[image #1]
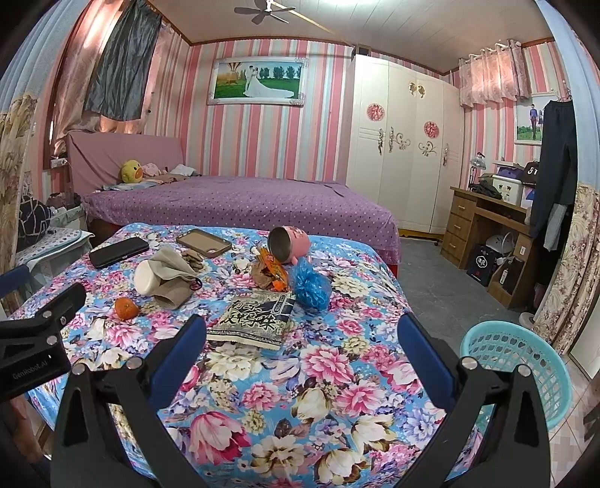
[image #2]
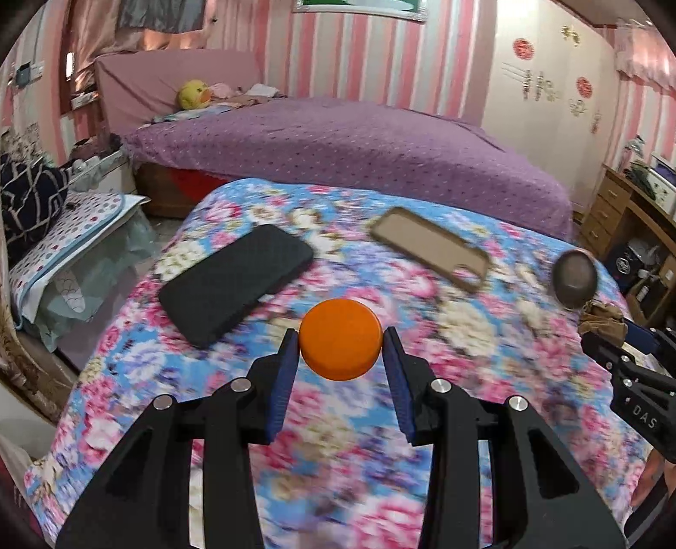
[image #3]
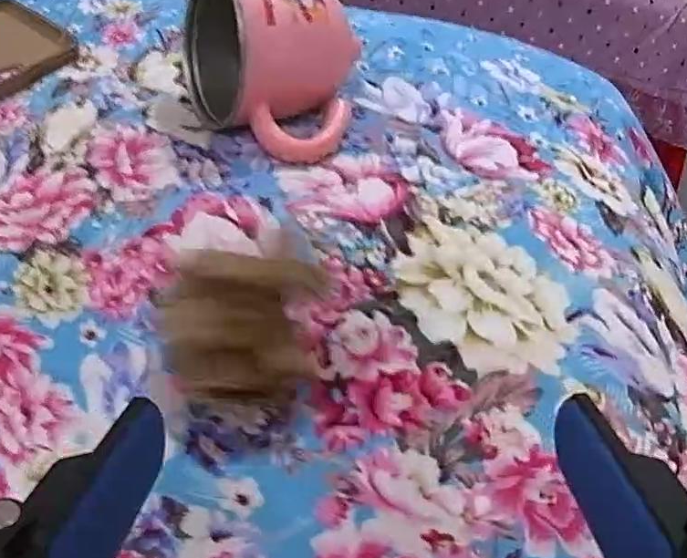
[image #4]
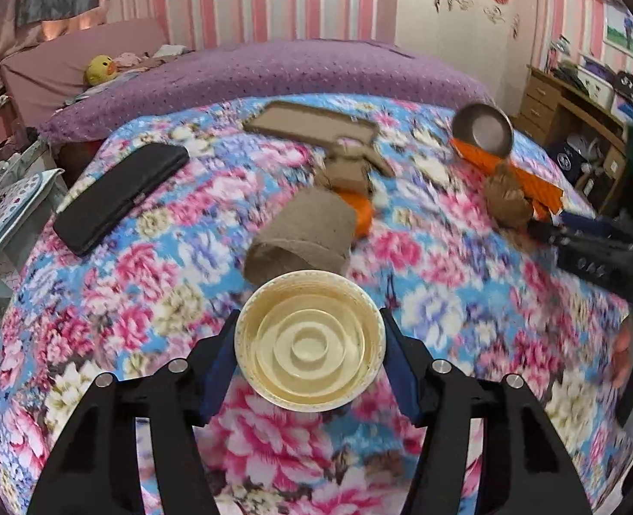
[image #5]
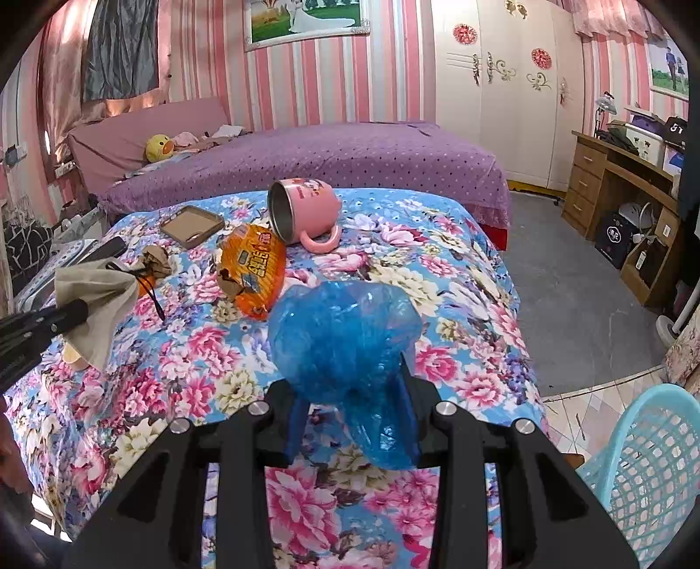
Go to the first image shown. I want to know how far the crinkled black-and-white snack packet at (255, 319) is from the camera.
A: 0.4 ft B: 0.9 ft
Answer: B
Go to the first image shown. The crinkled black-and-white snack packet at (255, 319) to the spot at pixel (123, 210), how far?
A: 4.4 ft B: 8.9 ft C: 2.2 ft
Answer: A
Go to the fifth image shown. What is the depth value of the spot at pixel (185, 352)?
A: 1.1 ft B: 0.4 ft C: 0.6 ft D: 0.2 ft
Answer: C
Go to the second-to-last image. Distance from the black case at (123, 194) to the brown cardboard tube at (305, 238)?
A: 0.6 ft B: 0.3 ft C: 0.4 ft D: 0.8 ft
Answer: A
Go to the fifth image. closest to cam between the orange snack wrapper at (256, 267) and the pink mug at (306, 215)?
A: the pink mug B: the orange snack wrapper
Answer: B
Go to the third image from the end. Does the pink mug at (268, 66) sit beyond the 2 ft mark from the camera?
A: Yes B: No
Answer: B
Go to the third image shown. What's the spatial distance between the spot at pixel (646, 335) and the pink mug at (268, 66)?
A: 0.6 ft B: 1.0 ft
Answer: A
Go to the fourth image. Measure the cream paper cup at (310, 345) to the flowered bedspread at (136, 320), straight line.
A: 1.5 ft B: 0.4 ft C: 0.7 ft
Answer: B
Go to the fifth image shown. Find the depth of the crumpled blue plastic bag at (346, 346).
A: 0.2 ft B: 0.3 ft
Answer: B
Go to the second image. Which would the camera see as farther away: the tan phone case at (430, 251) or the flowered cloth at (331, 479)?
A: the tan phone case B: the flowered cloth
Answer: A
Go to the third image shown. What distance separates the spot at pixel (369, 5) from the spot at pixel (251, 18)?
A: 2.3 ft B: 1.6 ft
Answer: A
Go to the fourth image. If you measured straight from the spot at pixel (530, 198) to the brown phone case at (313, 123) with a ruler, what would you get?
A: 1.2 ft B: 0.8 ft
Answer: B
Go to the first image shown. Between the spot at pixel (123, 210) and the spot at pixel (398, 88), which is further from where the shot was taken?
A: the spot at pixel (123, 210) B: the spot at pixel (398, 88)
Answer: B
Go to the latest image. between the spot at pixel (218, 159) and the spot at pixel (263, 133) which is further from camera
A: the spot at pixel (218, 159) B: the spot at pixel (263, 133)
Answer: B
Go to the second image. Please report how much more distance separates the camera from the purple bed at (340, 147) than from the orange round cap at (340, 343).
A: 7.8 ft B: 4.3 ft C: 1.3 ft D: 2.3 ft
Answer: D
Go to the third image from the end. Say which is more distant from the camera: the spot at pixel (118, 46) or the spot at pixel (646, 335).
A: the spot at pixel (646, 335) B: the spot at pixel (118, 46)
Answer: B
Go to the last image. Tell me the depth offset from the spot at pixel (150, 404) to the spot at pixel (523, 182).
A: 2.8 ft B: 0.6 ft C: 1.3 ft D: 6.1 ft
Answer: D
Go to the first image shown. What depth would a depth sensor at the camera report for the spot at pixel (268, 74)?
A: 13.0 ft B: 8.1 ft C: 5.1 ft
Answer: B
